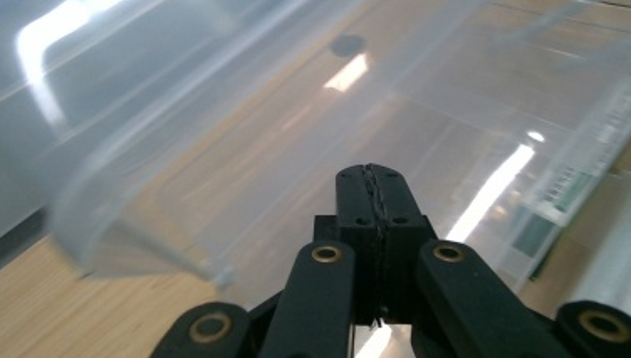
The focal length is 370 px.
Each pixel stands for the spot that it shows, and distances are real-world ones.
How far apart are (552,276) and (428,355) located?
0.270 m

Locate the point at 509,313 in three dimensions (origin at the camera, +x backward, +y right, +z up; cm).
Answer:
(-5.6, 3.0, -2.1)

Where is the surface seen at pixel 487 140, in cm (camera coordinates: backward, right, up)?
(-36.7, 17.7, 4.0)

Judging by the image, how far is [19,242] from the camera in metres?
1.334

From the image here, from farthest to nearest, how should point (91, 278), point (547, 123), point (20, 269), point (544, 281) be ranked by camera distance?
point (20, 269)
point (91, 278)
point (547, 123)
point (544, 281)

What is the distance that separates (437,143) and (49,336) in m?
0.447

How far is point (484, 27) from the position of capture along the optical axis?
0.468m

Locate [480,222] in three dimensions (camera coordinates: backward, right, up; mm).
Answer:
(-320, 148, -39)

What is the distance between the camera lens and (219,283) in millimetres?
360

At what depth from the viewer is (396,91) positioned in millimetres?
443

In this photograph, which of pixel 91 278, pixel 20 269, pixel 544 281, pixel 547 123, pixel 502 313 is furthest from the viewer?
pixel 20 269

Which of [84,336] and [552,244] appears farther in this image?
[84,336]

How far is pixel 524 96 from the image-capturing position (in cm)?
38.7

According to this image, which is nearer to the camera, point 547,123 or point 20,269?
point 547,123

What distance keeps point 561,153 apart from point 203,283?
367 mm

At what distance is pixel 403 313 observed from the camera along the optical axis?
83 millimetres

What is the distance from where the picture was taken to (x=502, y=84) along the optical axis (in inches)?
15.90

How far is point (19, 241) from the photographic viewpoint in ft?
4.372

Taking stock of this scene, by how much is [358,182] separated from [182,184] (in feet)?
1.271

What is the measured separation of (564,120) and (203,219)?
0.394 metres

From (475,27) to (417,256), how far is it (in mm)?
486

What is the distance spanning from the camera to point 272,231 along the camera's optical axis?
37.8 cm

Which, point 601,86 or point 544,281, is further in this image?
point 601,86
